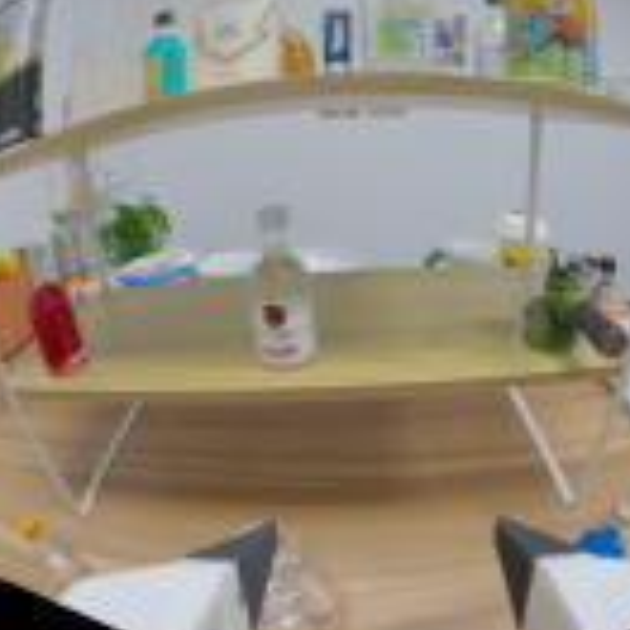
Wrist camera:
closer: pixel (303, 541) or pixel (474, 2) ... pixel (303, 541)
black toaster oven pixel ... black toaster oven not found
